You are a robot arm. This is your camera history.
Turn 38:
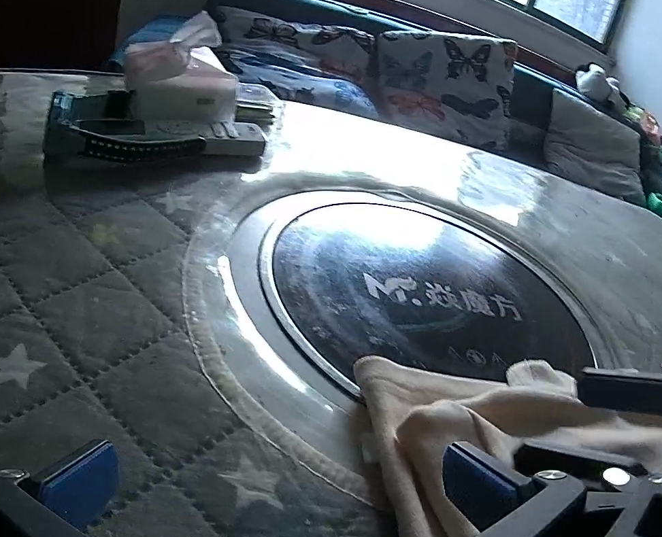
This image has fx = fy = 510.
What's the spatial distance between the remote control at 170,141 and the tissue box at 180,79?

About 7.1cm.

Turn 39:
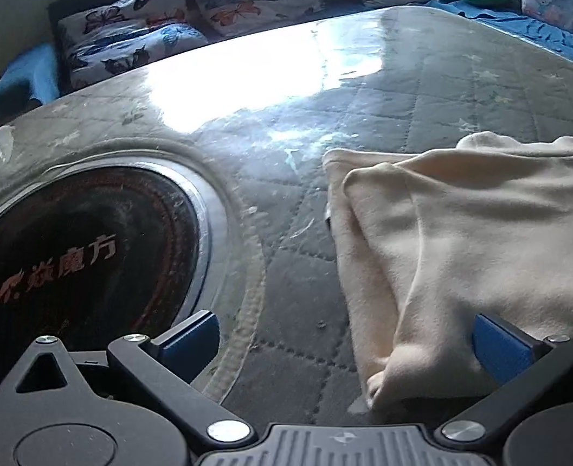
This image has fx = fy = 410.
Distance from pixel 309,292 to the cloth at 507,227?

About 10.8cm.

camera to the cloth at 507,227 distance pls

About 18.6cm.

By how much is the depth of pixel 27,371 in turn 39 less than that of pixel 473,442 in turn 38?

11.5cm.

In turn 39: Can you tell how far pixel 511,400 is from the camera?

About 6.4cm.

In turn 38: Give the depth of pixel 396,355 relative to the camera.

About 25.9cm.

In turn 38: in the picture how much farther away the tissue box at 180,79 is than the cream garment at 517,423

About 16.9cm.

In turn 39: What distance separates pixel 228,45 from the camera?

About 50.7cm.

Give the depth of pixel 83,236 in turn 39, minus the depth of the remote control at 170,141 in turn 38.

-8.9cm.

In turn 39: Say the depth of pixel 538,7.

About 149.7cm.

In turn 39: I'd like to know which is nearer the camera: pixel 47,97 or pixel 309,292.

Pixel 309,292.

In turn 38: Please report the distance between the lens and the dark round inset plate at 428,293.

About 31.8cm.

